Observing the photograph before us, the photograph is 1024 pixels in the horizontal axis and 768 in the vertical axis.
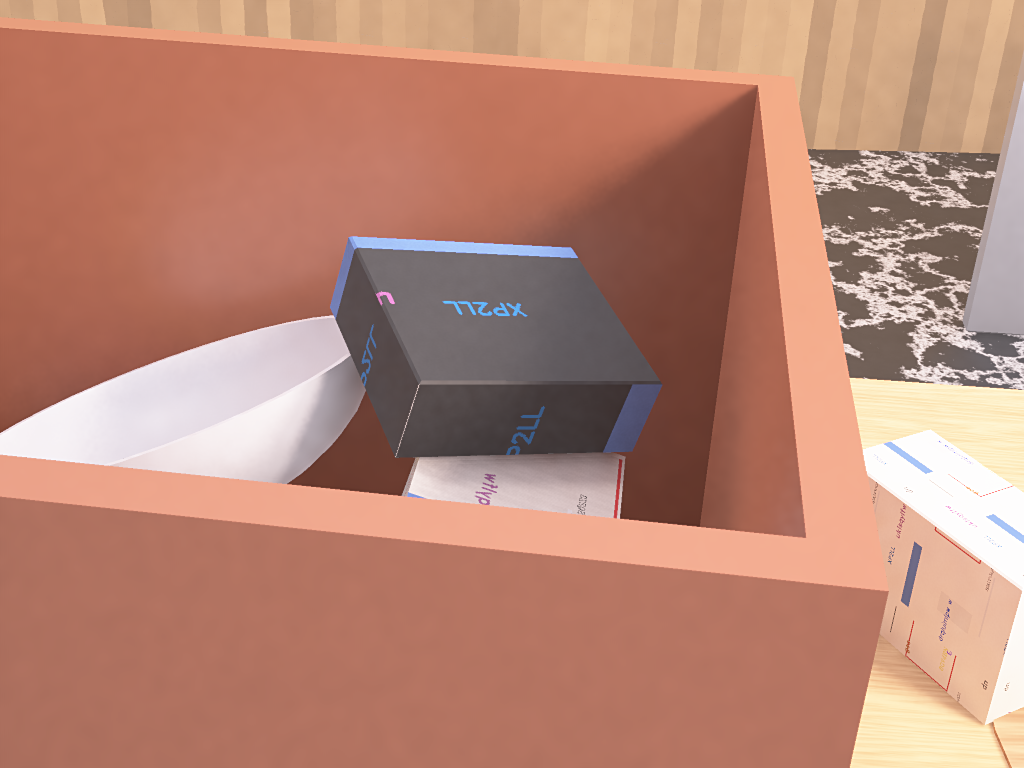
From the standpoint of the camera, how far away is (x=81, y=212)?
544 mm

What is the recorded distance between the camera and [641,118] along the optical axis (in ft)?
1.63

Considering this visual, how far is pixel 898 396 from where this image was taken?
74.4cm

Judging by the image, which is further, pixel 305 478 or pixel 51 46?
pixel 305 478

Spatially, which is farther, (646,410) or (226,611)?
(646,410)

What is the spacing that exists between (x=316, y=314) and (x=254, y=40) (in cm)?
11.0

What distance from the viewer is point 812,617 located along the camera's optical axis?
0.24 metres

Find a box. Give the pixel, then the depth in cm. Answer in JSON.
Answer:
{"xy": [952, 569], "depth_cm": 52.3}

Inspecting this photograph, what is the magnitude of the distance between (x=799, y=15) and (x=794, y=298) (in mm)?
2742

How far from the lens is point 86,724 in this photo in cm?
27.8

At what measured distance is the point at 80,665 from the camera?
0.885 ft

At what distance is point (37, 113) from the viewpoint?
0.53 m

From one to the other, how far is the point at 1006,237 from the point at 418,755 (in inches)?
84.17

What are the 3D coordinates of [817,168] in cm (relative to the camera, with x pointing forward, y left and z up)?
(296.2, -65.6, 46.3)

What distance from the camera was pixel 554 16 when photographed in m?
2.89

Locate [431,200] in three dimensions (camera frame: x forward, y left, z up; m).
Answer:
(0.524, 0.031, 0.070)

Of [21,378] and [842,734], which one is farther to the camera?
[21,378]

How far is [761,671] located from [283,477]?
8.77 inches
